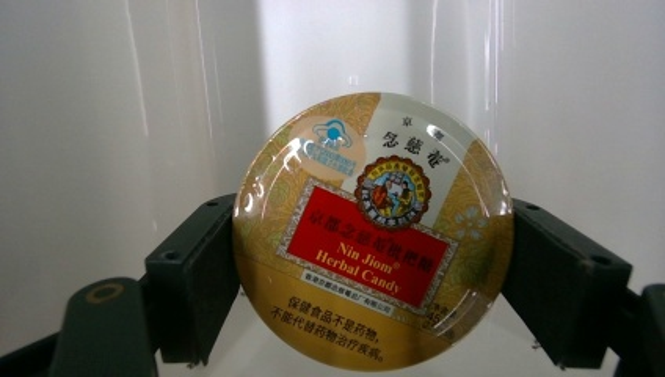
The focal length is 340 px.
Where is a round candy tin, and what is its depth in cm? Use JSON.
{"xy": [372, 215], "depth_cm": 8.0}
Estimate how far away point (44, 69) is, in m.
0.170
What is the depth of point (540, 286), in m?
0.077
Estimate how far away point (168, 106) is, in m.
0.175
